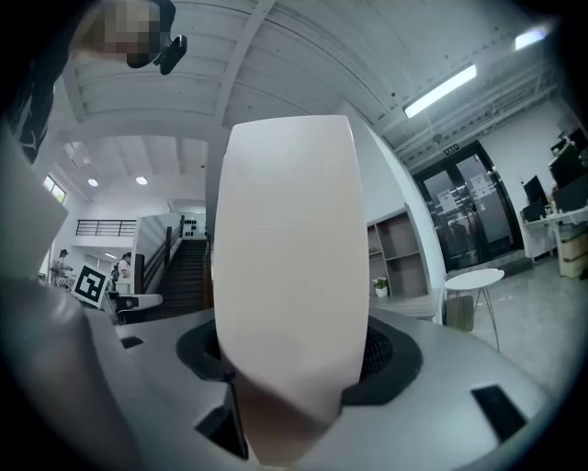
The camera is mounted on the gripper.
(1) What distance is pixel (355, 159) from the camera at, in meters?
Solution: 0.070
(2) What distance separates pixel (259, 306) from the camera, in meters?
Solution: 0.061
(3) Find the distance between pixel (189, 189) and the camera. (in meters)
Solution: 4.949
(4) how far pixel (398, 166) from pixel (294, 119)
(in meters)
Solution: 1.864
